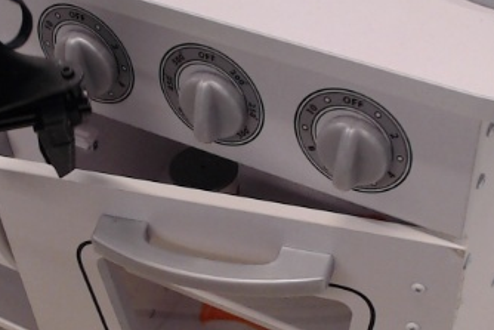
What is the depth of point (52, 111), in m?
0.408
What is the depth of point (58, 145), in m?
0.422
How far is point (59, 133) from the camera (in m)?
0.413
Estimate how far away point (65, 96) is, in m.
0.415
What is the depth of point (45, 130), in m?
0.409
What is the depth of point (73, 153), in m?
0.434
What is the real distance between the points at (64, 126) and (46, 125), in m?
0.008
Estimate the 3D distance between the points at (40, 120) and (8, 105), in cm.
2.1
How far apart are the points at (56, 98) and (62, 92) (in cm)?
1.0
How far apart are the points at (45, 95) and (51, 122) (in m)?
0.015
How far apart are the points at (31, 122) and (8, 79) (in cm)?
2.6
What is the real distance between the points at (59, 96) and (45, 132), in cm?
1.8
